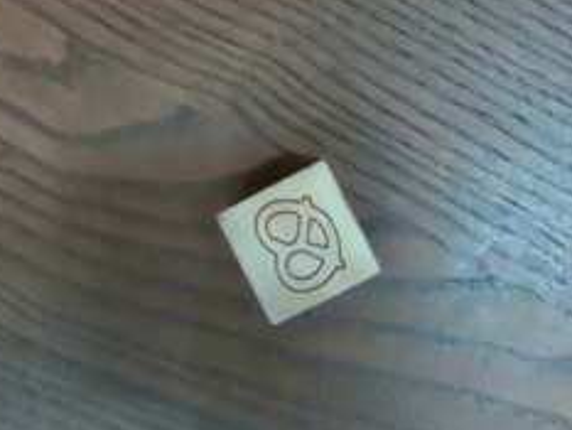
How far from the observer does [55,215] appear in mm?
223

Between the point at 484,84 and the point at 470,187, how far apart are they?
0.091 feet

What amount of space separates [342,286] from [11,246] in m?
0.098

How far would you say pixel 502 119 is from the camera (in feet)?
0.715

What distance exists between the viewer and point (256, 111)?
220 mm

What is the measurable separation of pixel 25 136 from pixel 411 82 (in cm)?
10.7

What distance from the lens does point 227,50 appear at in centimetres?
21.9

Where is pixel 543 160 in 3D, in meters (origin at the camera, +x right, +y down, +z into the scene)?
(0.068, -0.014, 0.218)

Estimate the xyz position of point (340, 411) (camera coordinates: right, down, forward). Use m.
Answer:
(0.015, 0.055, 0.224)

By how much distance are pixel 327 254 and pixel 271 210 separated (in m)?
0.017

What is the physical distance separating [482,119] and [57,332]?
132 mm

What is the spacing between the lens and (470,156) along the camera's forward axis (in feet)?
0.718

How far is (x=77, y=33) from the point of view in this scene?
220mm

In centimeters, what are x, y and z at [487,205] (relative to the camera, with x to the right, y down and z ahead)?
(5.4, -0.2, 21.9)

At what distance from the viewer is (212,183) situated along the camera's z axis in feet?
0.726

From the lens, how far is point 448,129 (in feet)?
0.717

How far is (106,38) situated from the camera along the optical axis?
220 mm
